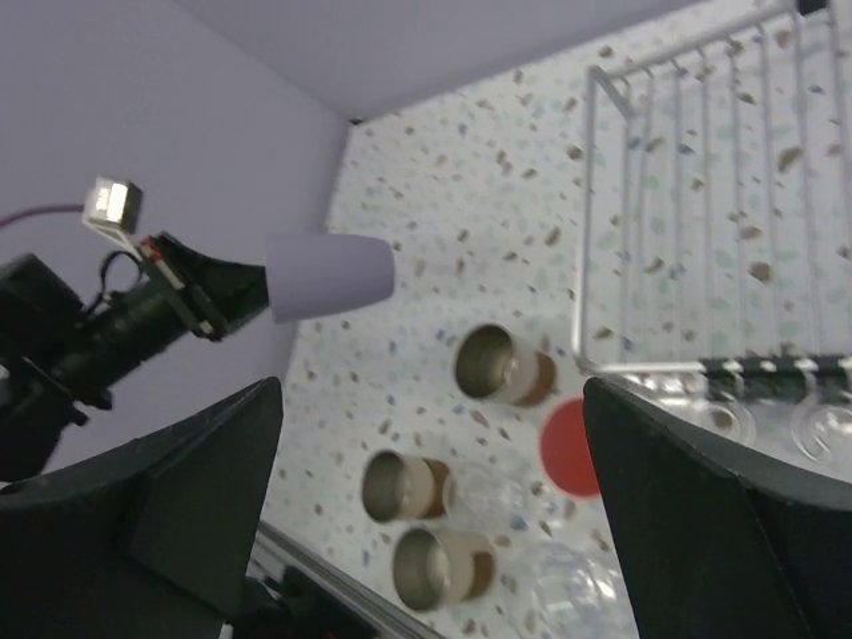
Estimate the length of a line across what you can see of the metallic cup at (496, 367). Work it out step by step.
Real span ≈ 10.0 cm
Edges: (460, 349), (548, 393)
Span in the image = sqrt((548 - 460)^2 + (393 - 349)^2) = 98 px
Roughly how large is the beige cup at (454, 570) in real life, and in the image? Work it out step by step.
Real span ≈ 10.4 cm
Edges: (393, 570), (495, 570)
Span in the image = 495 - 393 = 102 px
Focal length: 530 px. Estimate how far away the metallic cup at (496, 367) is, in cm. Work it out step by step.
Depth = focal length * real span / span in the image = 530 * 10.0 / 98 = 54.1 cm
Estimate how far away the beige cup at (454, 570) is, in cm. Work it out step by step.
Depth = focal length * real span / span in the image = 530 * 10.4 / 102 = 54.0 cm
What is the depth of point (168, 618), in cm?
8.9
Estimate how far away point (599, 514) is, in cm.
47.7
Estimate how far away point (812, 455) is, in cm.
38.1
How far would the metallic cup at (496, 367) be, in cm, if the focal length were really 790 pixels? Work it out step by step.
Depth = focal length * real span / span in the image = 790 * 10.0 / 98 = 80.6 cm
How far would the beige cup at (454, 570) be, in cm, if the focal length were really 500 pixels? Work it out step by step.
Depth = focal length * real span / span in the image = 500 * 10.4 / 102 = 51.0 cm
